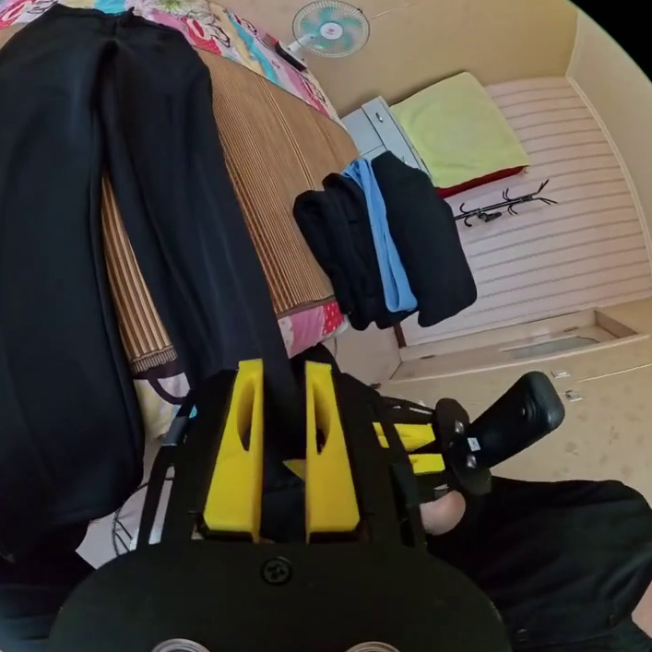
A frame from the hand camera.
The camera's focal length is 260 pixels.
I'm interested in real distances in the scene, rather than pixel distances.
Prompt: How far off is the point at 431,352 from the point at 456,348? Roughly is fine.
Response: Approximately 0.3 m.

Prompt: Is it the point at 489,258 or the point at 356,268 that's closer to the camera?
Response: That would be the point at 356,268.

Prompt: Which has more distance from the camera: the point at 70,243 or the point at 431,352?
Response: My answer is the point at 431,352.

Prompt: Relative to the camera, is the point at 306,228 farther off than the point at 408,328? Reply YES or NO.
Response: NO

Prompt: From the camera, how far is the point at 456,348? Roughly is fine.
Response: Approximately 2.5 m.

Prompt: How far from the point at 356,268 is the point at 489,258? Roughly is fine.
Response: It's about 2.3 m.

